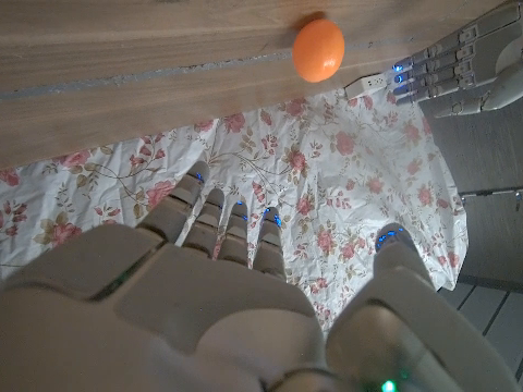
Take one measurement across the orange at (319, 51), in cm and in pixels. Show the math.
True span: about 7.2 cm
Opposite edges: (292, 51), (343, 51)
Span in pixels = 343 - 292 = 51 px
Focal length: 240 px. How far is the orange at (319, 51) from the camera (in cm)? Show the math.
Depth = focal length * true span / span in pixels = 240 * 7.2 / 51 = 33.9 cm
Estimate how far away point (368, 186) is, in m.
0.81
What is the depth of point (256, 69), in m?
0.43
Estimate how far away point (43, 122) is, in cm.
32.5
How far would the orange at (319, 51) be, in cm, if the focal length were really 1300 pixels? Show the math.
Depth = focal length * true span / span in pixels = 1300 * 7.2 / 51 = 183.5 cm
